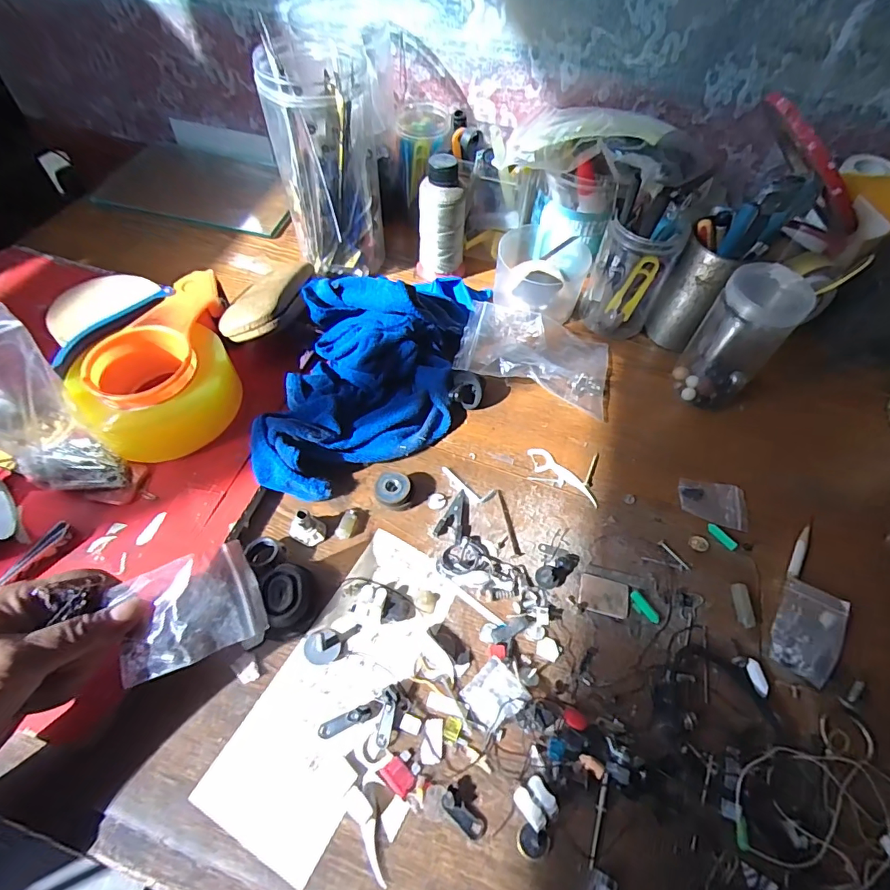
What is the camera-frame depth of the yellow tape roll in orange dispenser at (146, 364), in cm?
40.6
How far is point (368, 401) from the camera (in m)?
0.401
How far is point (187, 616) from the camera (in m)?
0.272
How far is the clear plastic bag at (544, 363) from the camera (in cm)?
47.6
